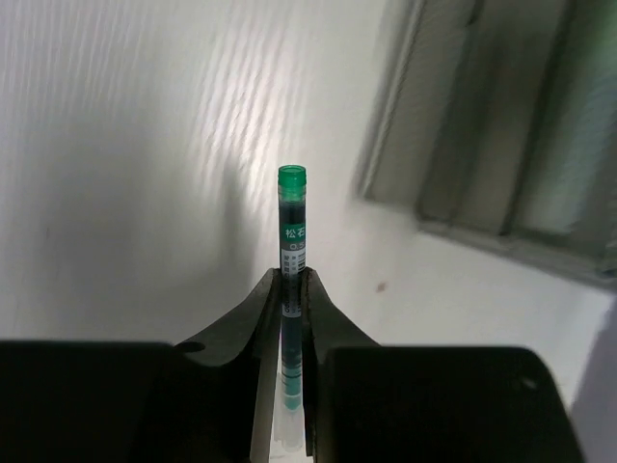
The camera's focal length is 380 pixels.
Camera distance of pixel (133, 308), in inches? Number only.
7.5

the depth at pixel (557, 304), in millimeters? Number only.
287

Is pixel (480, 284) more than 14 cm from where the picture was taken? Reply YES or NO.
YES.

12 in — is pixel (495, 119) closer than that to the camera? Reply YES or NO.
YES.

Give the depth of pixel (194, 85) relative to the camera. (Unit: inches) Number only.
7.0

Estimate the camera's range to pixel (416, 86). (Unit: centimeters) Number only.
21.1

